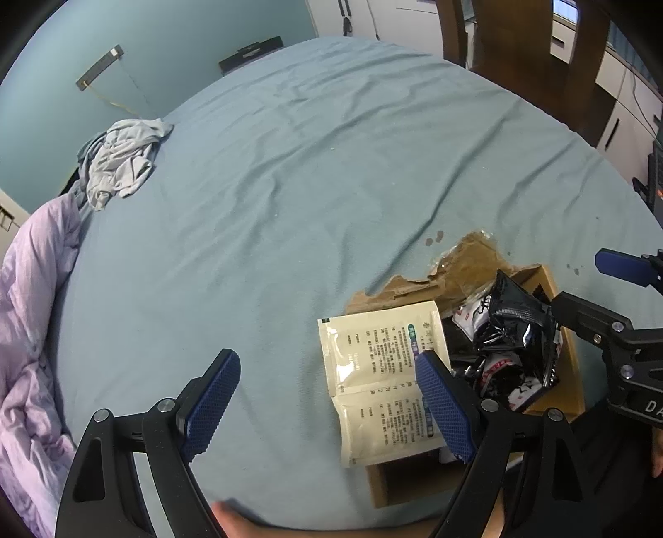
Between the spot at x=440, y=238 and the spot at x=257, y=213, the nearer to the camera turns out to be the spot at x=440, y=238.
Of the spot at x=429, y=94 and the spot at x=273, y=272, the camera is closer to the spot at x=273, y=272.
Measured from the camera, the closer of the spot at x=508, y=337 and the spot at x=210, y=262 is the spot at x=508, y=337.
The spot at x=332, y=258 is at a depth of 26 cm.
A string stretched from the spot at x=257, y=213 to the spot at x=273, y=272 would measure 9 cm.
